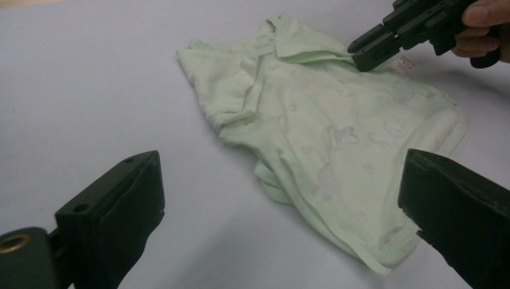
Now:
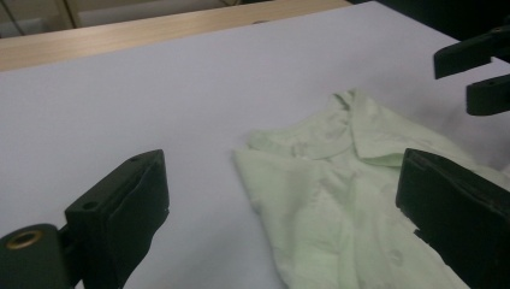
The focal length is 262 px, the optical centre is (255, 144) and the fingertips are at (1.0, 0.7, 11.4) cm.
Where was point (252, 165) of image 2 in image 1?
[189, 57]
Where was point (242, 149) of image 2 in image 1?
[182, 49]
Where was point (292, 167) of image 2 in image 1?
[219, 56]
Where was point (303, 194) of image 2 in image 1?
[226, 72]
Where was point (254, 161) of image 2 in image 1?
[191, 54]
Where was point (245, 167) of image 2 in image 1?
[184, 59]
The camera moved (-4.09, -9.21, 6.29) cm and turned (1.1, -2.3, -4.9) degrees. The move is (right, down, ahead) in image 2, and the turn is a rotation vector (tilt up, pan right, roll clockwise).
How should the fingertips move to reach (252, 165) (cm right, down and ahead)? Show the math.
In image 1: (189, 57)
Lens distortion: small
With the camera's turn undone = (189, 57) rotated by (-1.1, 2.3, 4.9) degrees = (208, 58)
Disparity in y = 58 - 165 = -107 px
Pixels from centre = 58 - 144 = -86 px
Depth = (focal length × move down - pixels from centre × move ahead) / disparity = (262 × (-9.21) - (-86) × 6.29) / (-107) = (-2413.02 - (-540.94)) / (-107) = -1872.08 / (-107) = 17.5 cm
Right of the camera = (x - centre x) × depth / focal length = (252 - 255) × 17.5 / 262 = -0.2 cm
Down from the camera = (y - centre y) × depth / focal length = (165 - 144) × 17.5 / 262 = 1.4 cm
From the fingertips = (right, down, depth) - fingertips = (-0.2, 1.4, 17.5) - (1.0, 0.7, 11.4) = (-1.2, 0.7, 6.1) cm
Between the fingers? no
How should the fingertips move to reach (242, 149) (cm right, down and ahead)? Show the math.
In image 1: (182, 49)
Lens distortion: small
With the camera's turn undone = (182, 49) rotated by (-1.1, 2.3, 4.9) degrees = (202, 50)
Disparity in y = 50 - 149 = -99 px
Pixels from centre = 50 - 144 = -94 px
Depth = (focal length × move down - pixels from centre × move ahead) / disparity = (262 × (-9.21) - (-94) × 6.29) / (-99) = (-2413.02 - (-591.26)) / (-99) = -1821.76 / (-99) = 18.4 cm
Right of the camera = (x - centre x) × depth / focal length = (242 - 255) × 18.4 / 262 = -0.9 cm
Down from the camera = (y - centre y) × depth / focal length = (149 - 144) × 18.4 / 262 = 0.4 cm
From the fingertips = (right, down, depth) - fingertips = (-0.9, 0.4, 18.4) - (1.0, 0.7, 11.4) = (-1.9, -0.3, 7.0) cm
Between the fingers? no
